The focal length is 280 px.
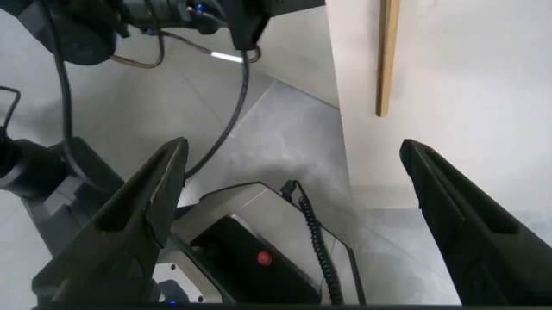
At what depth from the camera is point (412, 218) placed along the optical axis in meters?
0.74

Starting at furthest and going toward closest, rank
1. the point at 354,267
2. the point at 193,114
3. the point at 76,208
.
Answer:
1. the point at 193,114
2. the point at 354,267
3. the point at 76,208

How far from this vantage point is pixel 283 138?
3.108 feet

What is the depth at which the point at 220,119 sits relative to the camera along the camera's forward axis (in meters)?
0.94

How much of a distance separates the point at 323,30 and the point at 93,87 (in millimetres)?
495

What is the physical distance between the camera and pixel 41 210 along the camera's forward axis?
1.338 ft

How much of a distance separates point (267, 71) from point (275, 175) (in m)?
0.34

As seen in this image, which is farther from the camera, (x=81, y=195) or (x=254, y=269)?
(x=254, y=269)

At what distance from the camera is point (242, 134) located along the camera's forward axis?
3.289 feet

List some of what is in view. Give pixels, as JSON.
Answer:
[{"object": "door handle", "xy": [389, 56]}]

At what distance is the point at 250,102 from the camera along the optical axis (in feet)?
3.31

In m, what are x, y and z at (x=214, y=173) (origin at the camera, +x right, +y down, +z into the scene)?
(-0.208, 0.069, 0.980)

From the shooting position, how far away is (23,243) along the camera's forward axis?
662 mm

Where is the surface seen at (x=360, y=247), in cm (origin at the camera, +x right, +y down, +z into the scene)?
(23.1, 25.1, 75.1)

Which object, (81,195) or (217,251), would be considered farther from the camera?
(217,251)

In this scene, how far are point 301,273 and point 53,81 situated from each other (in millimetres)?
611

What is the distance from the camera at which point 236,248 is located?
597 millimetres

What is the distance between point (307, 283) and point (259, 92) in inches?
26.51
